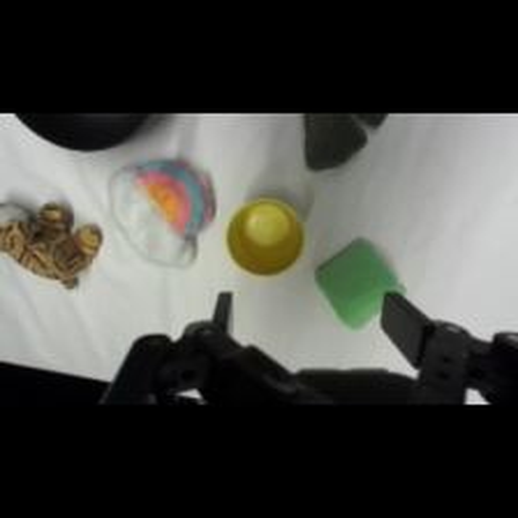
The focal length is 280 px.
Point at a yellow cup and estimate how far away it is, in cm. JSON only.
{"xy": [267, 239], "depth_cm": 34.8}
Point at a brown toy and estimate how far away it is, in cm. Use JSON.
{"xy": [47, 248], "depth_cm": 30.5}
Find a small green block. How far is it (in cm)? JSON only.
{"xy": [357, 280], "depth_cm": 33.2}
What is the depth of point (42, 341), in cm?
43.0
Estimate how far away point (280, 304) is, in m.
0.385
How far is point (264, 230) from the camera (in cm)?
34.5
